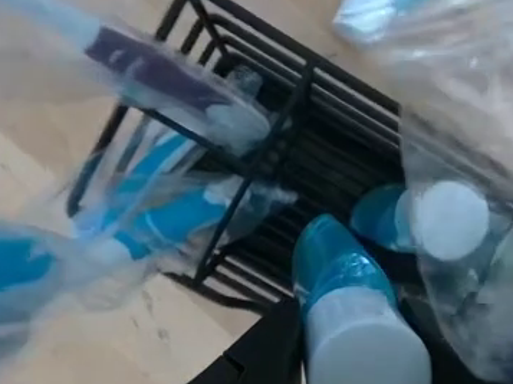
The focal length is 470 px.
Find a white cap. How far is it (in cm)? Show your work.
Pixel: (368, 360)
Endpoints: (306, 360), (428, 360)
Size in pixels = 428 − 306 = 122 px
Real size ≈ 2.1 cm
Distance from the camera = focal length × real size ÷ size in pixels = 470 × 2.1 ÷ 122 = 8.1 cm
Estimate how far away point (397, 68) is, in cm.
21.9
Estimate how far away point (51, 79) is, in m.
0.209
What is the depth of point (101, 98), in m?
0.212
